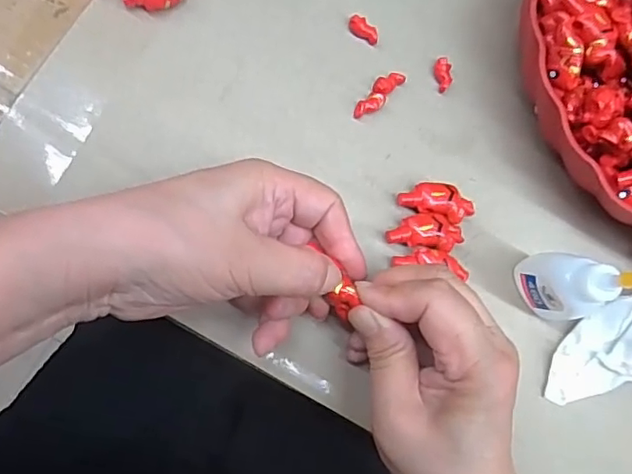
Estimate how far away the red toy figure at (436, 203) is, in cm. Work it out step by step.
Opposite edges: (402, 192), (473, 215)
Actual size ≈ 3.9 cm
Size in the image = √((473 − 402)² + (215 − 192)²) = 75 px
Focal length ≈ 550 px
Distance = focal length × actual size ÷ size in the image = 550 × 3.9 ÷ 75 = 28.6 cm
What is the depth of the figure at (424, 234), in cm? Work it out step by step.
Opposite edges: (387, 231), (463, 241)
Actual size ≈ 4.0 cm
Size in the image = √((463 − 387)² + (241 − 231)²) = 77 px
Distance = focal length × actual size ÷ size in the image = 550 × 4.0 ÷ 77 = 28.6 cm
